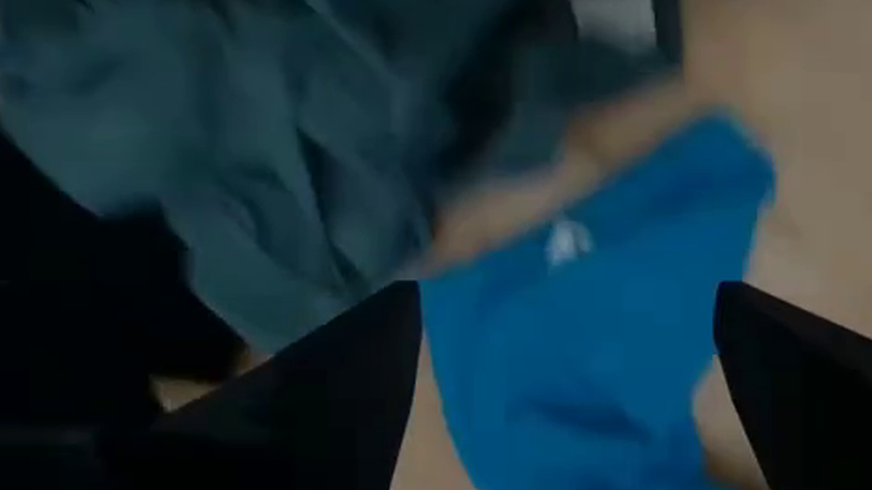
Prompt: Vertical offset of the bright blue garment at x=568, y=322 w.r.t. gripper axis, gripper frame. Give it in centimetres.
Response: Down: 14 centimeters

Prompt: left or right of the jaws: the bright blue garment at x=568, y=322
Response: Right

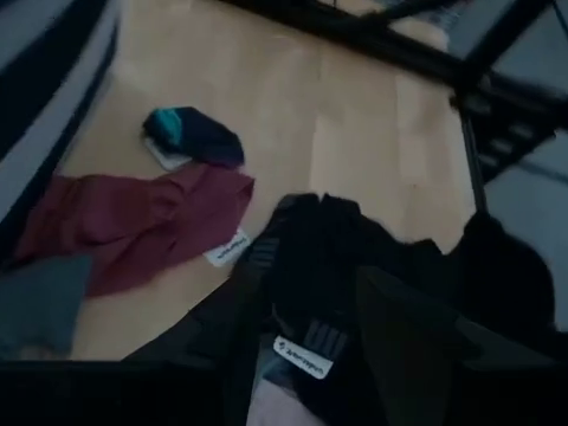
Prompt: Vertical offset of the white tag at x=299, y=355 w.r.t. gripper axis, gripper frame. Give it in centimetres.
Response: Down: 16 centimeters

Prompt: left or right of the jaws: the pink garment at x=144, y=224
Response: Left

